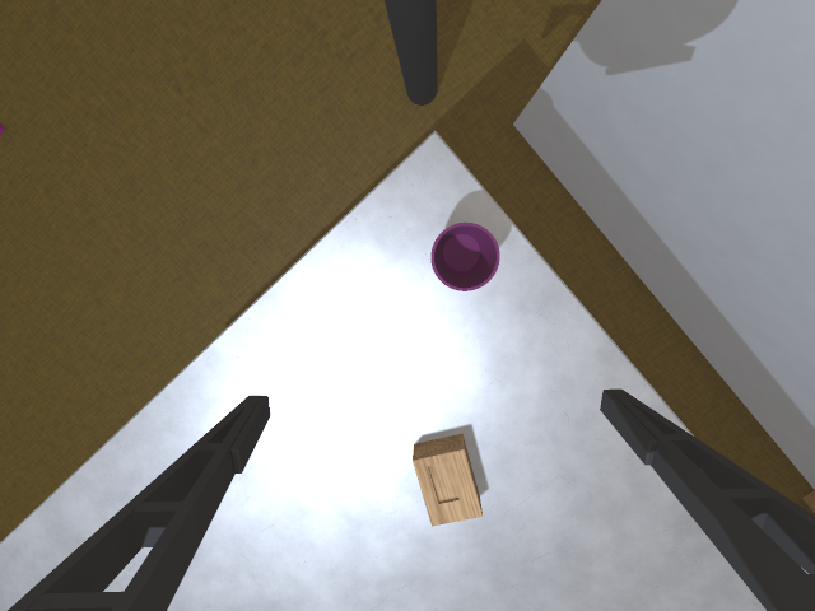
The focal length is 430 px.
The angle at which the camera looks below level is 79°.
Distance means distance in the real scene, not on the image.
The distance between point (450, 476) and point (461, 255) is 22.0 cm.
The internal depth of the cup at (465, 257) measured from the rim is 6.3 cm.
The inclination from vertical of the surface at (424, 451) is 1°.
